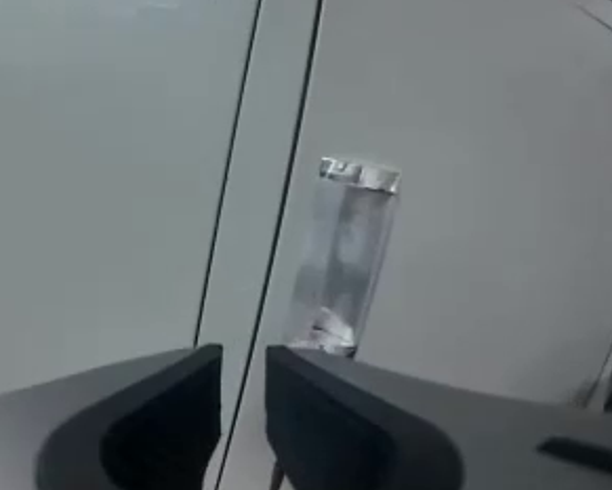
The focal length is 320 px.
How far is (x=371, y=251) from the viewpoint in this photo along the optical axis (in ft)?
0.562

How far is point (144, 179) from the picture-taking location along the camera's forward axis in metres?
0.147

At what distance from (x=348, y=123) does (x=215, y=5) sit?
9.4 cm

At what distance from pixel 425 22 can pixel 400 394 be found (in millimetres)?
178

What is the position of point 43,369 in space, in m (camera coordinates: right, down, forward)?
(-0.168, 0.091, 0.164)

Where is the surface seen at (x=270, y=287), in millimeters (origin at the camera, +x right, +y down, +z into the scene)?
(-18, 22, 169)

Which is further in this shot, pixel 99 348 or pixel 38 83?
pixel 99 348

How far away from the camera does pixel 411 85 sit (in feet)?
0.511

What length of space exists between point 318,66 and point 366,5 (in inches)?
1.81

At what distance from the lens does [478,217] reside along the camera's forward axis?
177 millimetres

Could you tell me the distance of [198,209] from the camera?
0.506 ft

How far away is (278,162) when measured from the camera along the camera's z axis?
0.155 metres

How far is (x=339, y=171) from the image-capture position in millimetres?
160

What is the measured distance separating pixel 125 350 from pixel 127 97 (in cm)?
14.6

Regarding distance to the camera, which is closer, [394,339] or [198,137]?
[198,137]

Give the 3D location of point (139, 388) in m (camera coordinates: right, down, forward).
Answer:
(-0.043, 0.041, 0.077)

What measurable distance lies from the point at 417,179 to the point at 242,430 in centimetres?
18.0

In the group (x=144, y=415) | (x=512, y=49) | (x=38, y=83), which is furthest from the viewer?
(x=512, y=49)

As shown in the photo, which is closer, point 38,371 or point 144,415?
point 144,415

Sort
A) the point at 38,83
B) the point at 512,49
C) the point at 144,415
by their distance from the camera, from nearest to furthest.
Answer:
the point at 144,415 < the point at 38,83 < the point at 512,49

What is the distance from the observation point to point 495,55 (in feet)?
0.521

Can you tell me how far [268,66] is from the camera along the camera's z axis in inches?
5.63

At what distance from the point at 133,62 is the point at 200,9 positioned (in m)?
0.046
